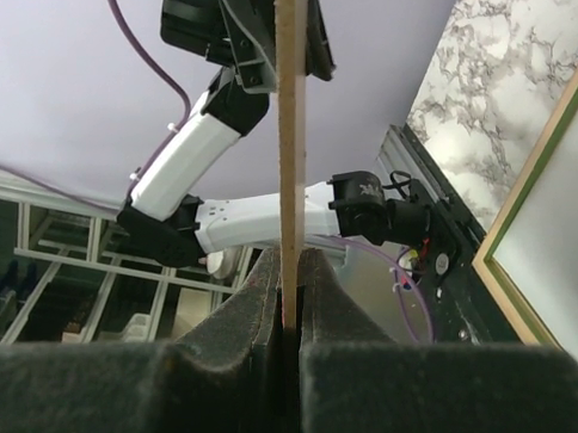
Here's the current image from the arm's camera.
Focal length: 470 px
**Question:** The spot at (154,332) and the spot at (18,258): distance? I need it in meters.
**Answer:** From the spot at (154,332) to the spot at (18,258) it is 0.918m.

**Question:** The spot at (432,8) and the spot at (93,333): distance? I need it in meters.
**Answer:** From the spot at (432,8) to the spot at (93,333) it is 2.353m.

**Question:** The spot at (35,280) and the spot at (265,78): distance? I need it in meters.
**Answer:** From the spot at (35,280) to the spot at (265,78) it is 2.831m.

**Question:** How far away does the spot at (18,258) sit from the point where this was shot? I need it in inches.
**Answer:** Relative to the camera, the spot at (18,258) sits at a depth of 110.6in.

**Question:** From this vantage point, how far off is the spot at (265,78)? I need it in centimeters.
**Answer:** The spot at (265,78) has a depth from the camera of 38.1cm.

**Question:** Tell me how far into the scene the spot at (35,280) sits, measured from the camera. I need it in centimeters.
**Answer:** The distance from the camera to the spot at (35,280) is 277.7cm.

